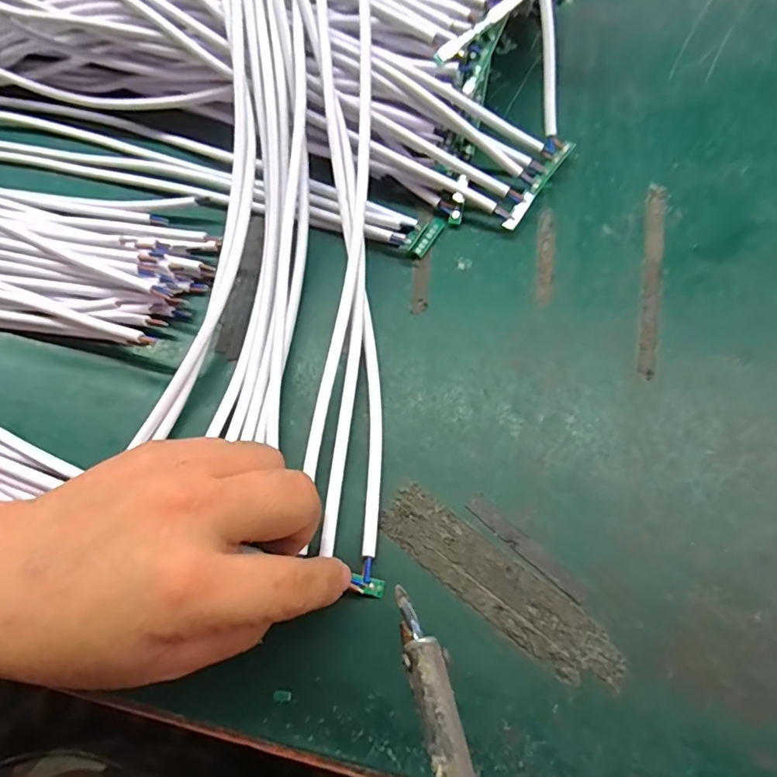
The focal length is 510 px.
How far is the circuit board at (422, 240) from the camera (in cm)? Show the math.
Opposite edges: (438, 217), (408, 257)
Real size: about 3.0 cm
Size in pixels = sqrt((438 - 408)^2 + (257 - 217)^2) = 50 px
Distance = focal length * real size / size in pixels = 510 * 3.0 / 50 = 30.6 cm
